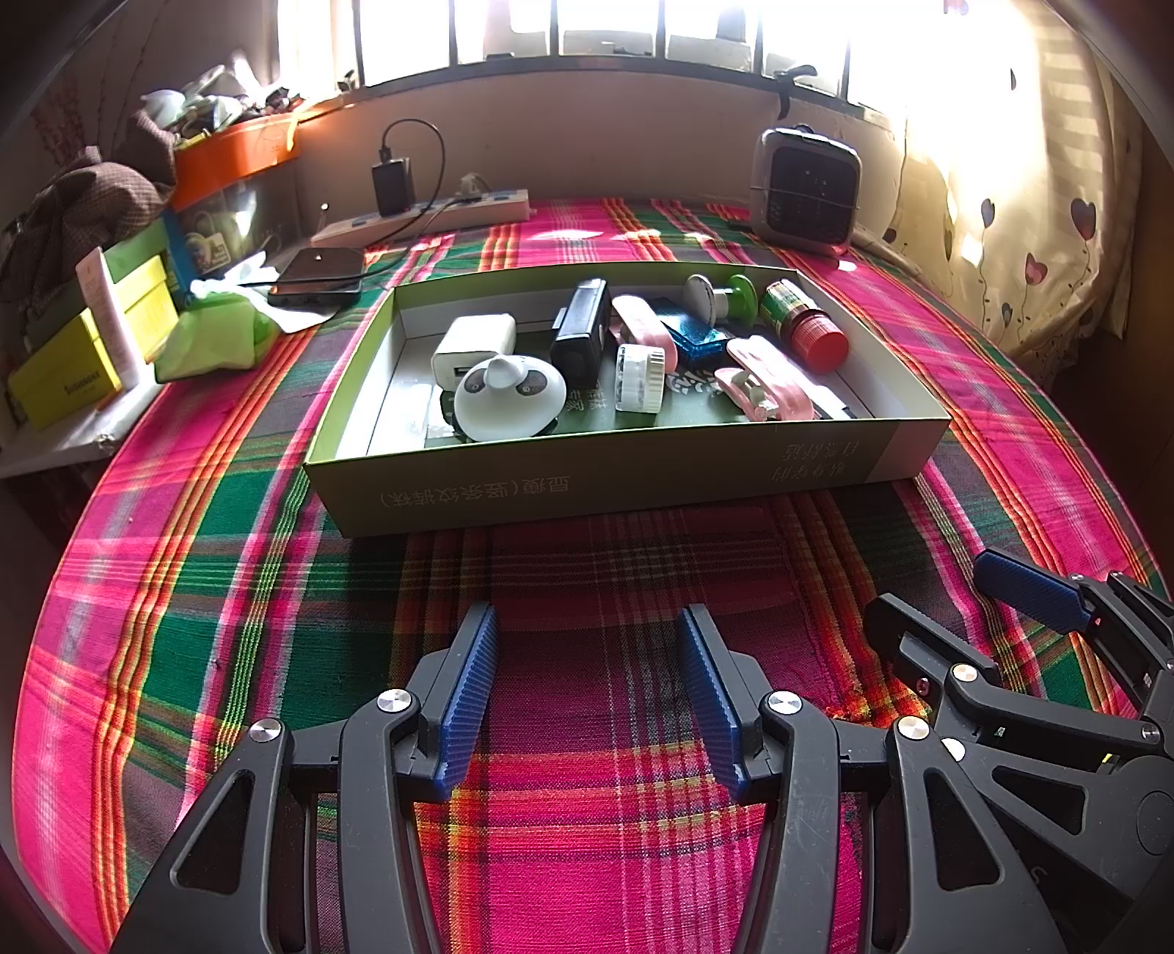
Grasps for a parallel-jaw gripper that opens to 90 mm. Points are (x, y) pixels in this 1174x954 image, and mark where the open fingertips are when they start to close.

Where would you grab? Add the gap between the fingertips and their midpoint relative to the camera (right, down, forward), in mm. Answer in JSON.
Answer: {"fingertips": [[594, 291], [604, 328]], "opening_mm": 53, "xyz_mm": [7, -109, 242]}

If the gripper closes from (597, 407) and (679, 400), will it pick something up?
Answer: Yes

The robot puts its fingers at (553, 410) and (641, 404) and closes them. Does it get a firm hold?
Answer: No

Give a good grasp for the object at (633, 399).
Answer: [[569, 420], [699, 387]]

